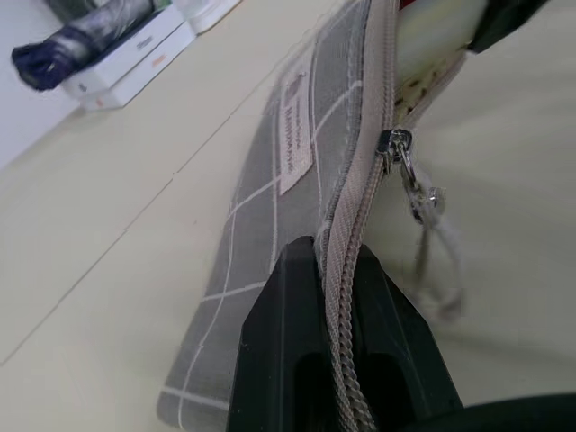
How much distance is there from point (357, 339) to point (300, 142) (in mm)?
82

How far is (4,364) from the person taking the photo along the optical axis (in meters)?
0.224

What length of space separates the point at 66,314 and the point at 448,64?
25.7 centimetres

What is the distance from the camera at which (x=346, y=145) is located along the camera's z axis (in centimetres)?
9.2

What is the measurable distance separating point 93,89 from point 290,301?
52.5 cm

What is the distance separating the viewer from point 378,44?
0.321ft

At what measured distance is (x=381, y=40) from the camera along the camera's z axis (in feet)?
0.322

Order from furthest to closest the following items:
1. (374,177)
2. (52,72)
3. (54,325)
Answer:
(52,72)
(54,325)
(374,177)

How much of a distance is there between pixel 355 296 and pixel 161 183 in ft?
0.838

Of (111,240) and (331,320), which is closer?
(331,320)

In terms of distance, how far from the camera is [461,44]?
0.106 meters

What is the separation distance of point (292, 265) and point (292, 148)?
7.0cm

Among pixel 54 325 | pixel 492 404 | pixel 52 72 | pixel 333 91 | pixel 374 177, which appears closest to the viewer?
pixel 492 404

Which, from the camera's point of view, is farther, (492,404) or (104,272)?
(104,272)

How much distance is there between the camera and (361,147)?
8.6cm

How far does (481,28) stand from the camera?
0.105m

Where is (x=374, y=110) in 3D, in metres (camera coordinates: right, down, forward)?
(0.022, -0.027, 0.090)

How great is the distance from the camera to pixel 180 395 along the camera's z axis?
12.6 centimetres

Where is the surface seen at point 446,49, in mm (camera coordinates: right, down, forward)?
(47, -49, 104)

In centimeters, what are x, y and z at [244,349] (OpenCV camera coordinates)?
(-0.8, 2.3, 6.2)

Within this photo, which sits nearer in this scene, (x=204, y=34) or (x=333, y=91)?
(x=333, y=91)

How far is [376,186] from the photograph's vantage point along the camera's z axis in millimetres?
80

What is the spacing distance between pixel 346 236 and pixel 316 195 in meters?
0.033
